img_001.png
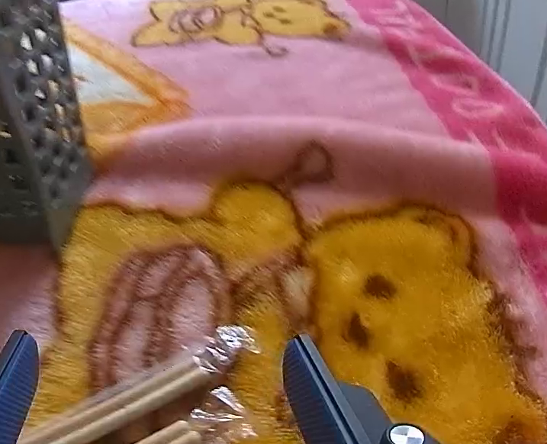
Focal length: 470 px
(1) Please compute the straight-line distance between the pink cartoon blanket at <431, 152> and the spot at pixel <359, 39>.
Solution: Around 19.2 cm, point to point.
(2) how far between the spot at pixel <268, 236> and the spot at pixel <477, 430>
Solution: approx 12.4 cm
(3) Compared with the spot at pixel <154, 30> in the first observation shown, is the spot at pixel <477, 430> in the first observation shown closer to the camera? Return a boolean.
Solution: true
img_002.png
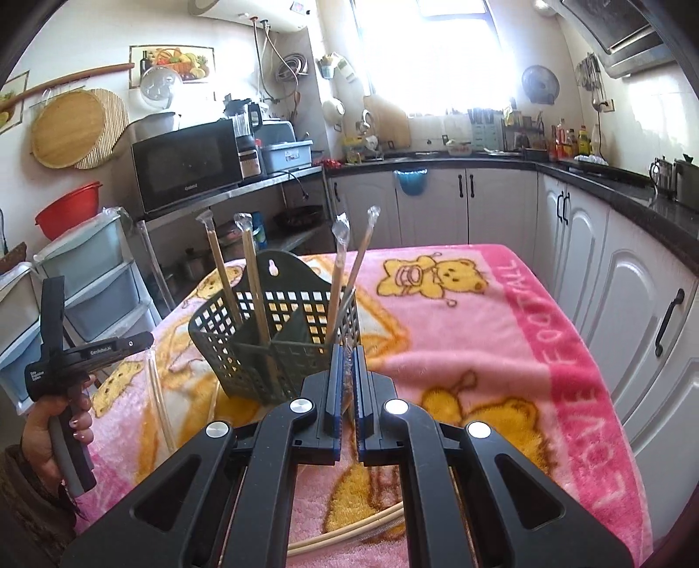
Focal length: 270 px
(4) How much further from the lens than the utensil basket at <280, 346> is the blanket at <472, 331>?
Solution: Looks like 11.7 cm.
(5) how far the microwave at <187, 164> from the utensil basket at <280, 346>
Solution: 85.8 cm or so.
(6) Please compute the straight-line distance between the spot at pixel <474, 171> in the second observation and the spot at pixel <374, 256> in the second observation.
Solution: Around 99.9 cm, point to point.
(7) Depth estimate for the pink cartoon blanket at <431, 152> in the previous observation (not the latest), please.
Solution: It's roughly 24.4 cm from the lens.
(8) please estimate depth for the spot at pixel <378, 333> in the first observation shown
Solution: Around 17.8 cm.
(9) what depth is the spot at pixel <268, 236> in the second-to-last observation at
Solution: About 21.5 cm from the camera.
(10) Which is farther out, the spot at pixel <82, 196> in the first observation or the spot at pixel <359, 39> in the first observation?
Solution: It's the spot at pixel <359, 39> in the first observation.
